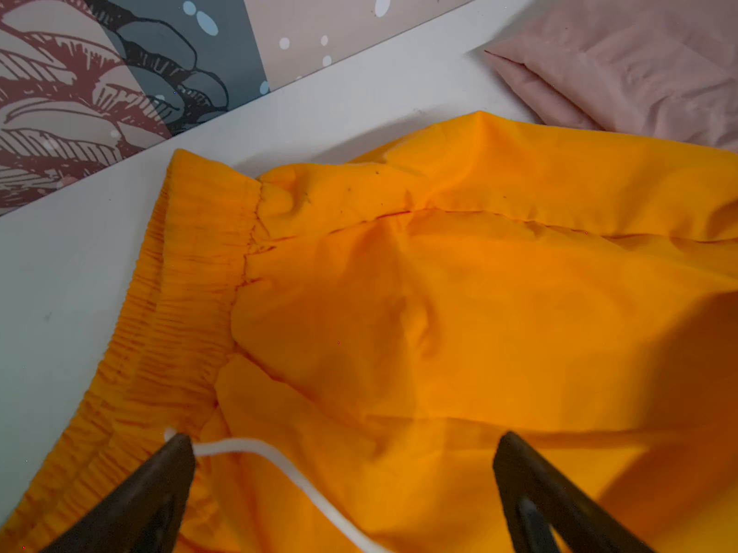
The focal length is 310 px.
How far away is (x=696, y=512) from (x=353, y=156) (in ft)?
0.83

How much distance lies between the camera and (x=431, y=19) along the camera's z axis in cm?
28.8

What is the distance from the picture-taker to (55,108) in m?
0.18

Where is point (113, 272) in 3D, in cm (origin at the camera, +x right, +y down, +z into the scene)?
(-16.6, -0.3, 18.7)

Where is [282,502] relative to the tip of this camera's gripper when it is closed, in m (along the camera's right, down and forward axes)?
(-0.031, 0.048, 0.047)

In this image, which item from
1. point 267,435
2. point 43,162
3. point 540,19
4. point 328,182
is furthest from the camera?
point 540,19

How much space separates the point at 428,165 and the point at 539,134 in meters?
0.07

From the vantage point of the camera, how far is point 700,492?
0.16m

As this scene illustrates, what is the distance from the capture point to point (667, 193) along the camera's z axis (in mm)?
201

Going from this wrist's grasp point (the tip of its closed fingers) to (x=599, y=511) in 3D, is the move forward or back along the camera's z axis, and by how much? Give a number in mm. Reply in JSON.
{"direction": "back", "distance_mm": 24}

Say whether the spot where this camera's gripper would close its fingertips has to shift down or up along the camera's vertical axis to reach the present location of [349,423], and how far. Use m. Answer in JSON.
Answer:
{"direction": "down", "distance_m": 0.021}

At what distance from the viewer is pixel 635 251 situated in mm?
207

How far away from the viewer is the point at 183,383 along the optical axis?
0.15m

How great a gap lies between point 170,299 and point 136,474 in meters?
0.11

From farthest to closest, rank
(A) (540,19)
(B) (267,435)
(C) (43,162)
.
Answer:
(A) (540,19), (C) (43,162), (B) (267,435)

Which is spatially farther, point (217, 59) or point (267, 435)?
point (217, 59)

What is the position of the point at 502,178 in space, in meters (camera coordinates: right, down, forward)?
(0.087, -0.061, 0.213)

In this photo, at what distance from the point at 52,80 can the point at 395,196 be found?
0.717 feet

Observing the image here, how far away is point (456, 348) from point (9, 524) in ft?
0.80

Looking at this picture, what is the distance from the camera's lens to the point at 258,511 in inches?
5.56

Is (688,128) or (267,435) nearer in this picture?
(267,435)

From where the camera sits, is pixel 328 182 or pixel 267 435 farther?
pixel 328 182

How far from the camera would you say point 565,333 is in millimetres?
192

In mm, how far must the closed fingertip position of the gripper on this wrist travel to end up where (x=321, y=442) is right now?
64

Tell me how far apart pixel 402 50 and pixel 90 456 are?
1.109ft

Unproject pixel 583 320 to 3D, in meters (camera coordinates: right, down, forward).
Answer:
(0.124, 0.024, 0.195)

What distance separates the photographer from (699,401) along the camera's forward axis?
18.4cm
